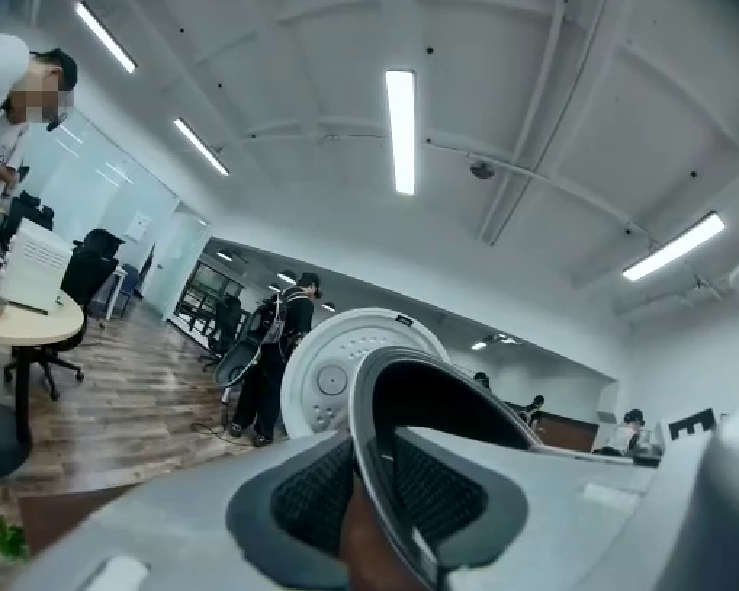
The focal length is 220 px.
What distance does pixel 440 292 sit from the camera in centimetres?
298.8

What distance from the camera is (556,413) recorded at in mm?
3013

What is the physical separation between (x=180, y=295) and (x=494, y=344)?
695.8 cm

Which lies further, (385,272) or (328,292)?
(328,292)

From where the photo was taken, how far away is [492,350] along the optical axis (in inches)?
174.41

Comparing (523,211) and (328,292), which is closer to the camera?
(523,211)

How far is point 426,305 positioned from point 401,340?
9.177ft

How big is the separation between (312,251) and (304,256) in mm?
165

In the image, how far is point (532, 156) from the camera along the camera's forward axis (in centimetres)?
170.2

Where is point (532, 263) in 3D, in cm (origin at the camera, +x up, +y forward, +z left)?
(52.9, 287.4, -243.2)

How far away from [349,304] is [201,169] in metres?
4.349

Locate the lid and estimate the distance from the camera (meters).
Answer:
[327, 375], 0.295 meters

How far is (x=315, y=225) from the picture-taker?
371.7 centimetres

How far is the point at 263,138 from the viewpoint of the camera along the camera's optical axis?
3070 mm

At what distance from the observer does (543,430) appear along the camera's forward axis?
3.084 metres

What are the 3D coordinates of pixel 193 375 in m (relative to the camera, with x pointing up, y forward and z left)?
(-0.941, 2.165, 2.185)

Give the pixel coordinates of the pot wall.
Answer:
(395, 375)

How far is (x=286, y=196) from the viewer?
4.050 meters

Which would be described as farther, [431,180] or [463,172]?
[431,180]
